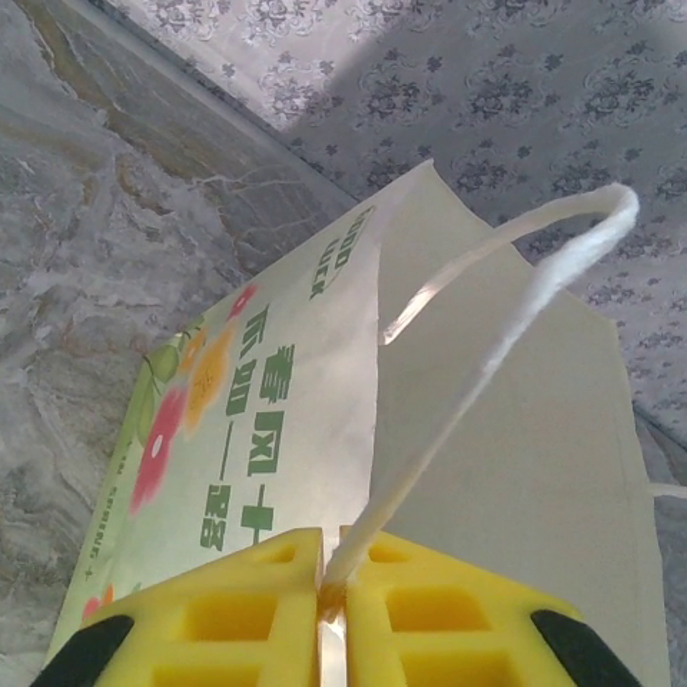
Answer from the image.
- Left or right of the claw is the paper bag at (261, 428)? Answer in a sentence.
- The side of the gripper that the paper bag is on is the left.
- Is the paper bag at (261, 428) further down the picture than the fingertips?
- No.
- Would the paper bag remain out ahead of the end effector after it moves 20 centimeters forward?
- No.
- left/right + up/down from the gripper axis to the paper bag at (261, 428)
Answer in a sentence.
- The alignment correction needed for the paper bag at (261, 428) in the gripper frame is 2.1 centimeters to the left and 3.0 centimeters down.
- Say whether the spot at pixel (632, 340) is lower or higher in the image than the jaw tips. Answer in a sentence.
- In the image, the spot at pixel (632, 340) appears higher than the jaw tips.
